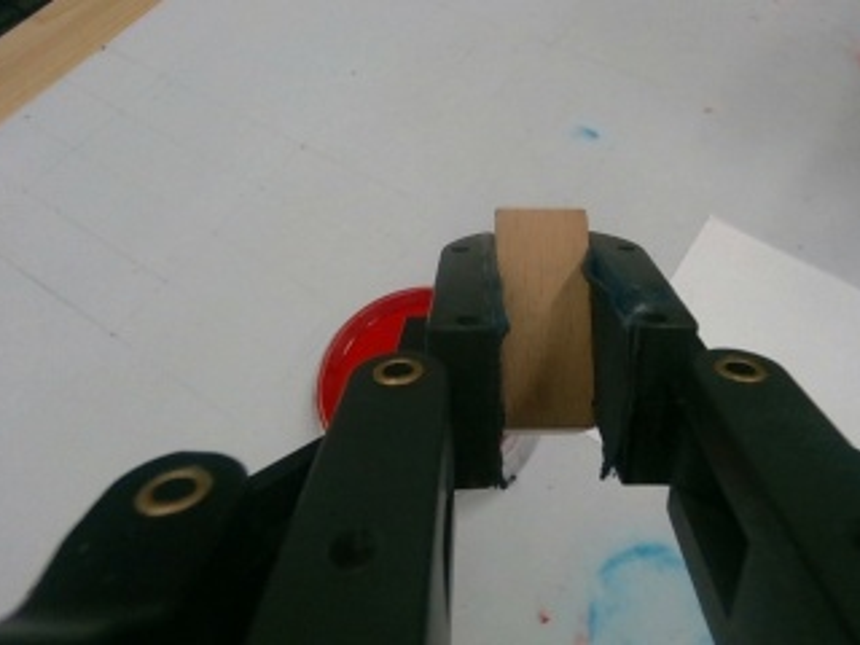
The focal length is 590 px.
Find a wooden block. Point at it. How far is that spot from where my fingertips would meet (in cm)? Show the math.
Where the fingertips would meet: pixel (534, 297), depth ~ 10.8 cm
Wooden block: pixel (541, 235), depth ~ 10.0 cm
Ahead = object depth - fingertip depth = 10.0 - 10.8 = -0.8 cm
Right of the fingertips ~ 0.1 cm
Down from the fingertips ~ -1.0 cm
Distance = sqrt(ahead**2 + right**2 + down**2) = sqrt((-0.8)**2 + 0.1**2 + (-1.0)**2) = 1.3 cm
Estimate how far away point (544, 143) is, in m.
0.276
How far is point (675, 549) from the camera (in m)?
0.194
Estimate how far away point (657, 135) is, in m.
0.274
